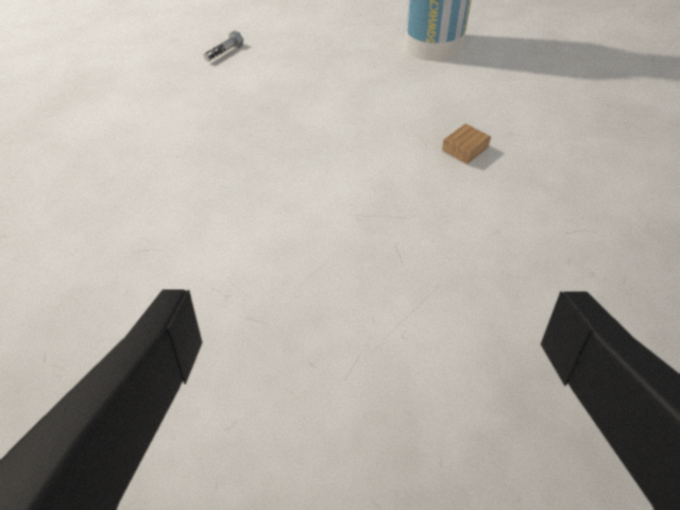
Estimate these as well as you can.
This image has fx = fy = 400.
### Is the bolt at pixel x=225, y=46 more in the foreground than the block at pixel x=465, y=143?
no

### what is distance of the point at x=292, y=170 to the camera
(in cm) A rough figure will do.
27

### How far does the camera sit from the point at x=30, y=210 in cm? A rough figure will do.
26

### Tell me the distance from the camera to the point at x=497, y=428. (in cm) A rough figure will do.
17

### What depth does the camera see the point at x=551, y=54 at in cm? A rough figure will do.
34

### So how far away from us is the point at x=51, y=396 in this picture in cm? A rough figure will do.
19

### Which object has the greater depth, the point at x=369, y=411 or the point at x=145, y=166?
point at x=145, y=166

